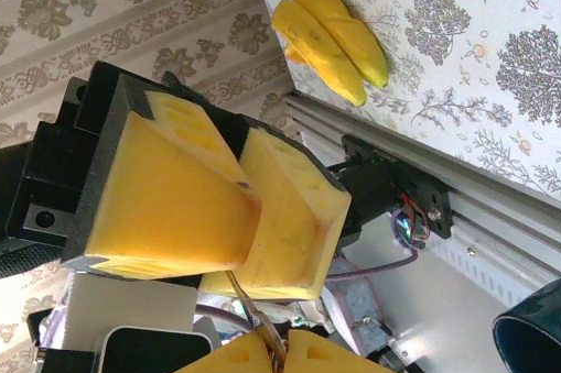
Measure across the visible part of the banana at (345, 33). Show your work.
Physical size ≈ 3.0 cm
Opposite edges: (336, 42), (360, 21)
Apparent size = √((360 - 336)² + (42 - 21)²) = 32 px
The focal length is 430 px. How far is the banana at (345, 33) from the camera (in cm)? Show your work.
Distance from the camera = focal length · physical size / apparent size = 430 · 3.0 / 32 = 40.3 cm
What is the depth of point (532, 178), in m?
0.300
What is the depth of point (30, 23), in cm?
60.7
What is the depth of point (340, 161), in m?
0.662
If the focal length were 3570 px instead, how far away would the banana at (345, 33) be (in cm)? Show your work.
Distance from the camera = focal length · physical size / apparent size = 3570 · 3.0 / 32 = 334.7 cm
